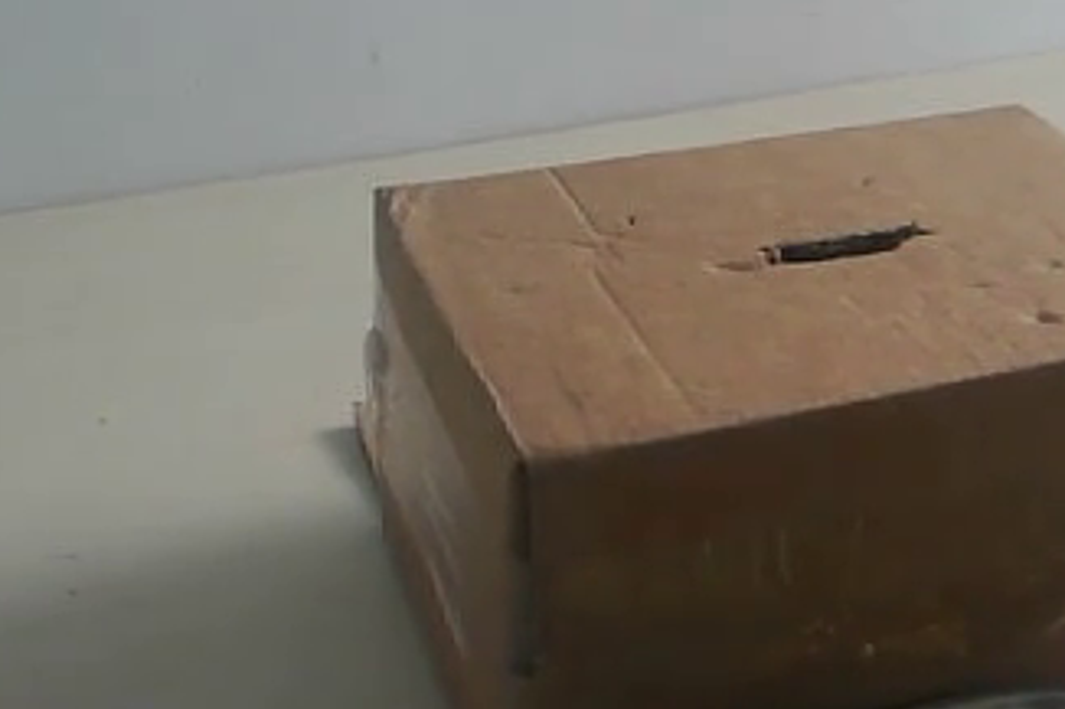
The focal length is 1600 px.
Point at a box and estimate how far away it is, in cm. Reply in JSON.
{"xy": [828, 429], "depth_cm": 33.4}
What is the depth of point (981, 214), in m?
0.41
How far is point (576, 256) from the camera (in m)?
0.38
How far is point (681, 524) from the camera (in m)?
0.33
